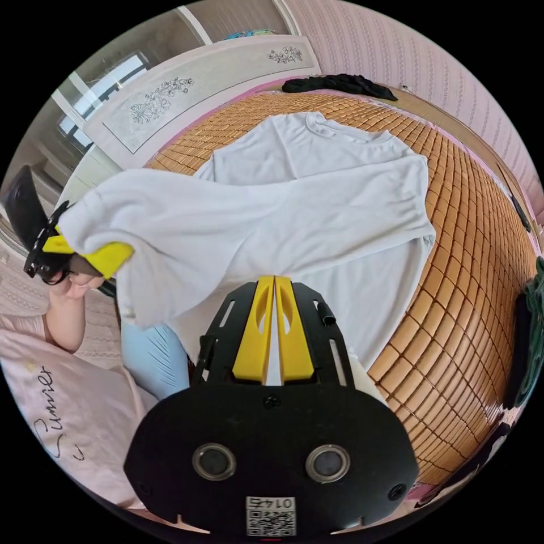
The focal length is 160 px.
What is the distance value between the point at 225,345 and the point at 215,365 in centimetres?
1.1

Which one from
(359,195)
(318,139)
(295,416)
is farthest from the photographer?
(318,139)

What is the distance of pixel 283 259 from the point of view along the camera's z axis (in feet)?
0.605

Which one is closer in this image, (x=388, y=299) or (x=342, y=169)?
(x=388, y=299)

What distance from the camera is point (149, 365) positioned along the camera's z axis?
0.278m

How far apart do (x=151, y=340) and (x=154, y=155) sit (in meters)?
0.989

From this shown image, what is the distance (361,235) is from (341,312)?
0.095 metres

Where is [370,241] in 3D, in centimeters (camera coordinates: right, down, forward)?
(11.6, -4.2, 16.5)

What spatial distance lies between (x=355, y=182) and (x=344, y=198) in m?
0.049

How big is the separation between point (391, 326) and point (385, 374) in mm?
54

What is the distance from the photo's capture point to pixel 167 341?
0.316m

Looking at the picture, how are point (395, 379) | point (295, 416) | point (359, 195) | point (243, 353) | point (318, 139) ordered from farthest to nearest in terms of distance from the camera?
point (318, 139)
point (359, 195)
point (395, 379)
point (243, 353)
point (295, 416)

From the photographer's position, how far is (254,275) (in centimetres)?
19.0

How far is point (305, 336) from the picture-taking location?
72 millimetres

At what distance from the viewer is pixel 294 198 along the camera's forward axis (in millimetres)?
209

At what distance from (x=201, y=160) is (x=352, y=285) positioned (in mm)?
475

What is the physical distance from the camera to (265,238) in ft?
0.651

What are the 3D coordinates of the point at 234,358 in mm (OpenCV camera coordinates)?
(-16, 35, 62)

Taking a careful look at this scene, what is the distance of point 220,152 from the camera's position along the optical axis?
29.8cm

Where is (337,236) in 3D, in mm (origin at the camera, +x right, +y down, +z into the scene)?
(76, -47, 175)

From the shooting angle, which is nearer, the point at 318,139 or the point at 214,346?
the point at 214,346

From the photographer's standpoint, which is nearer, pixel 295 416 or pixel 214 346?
pixel 295 416

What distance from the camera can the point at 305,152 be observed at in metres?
0.254
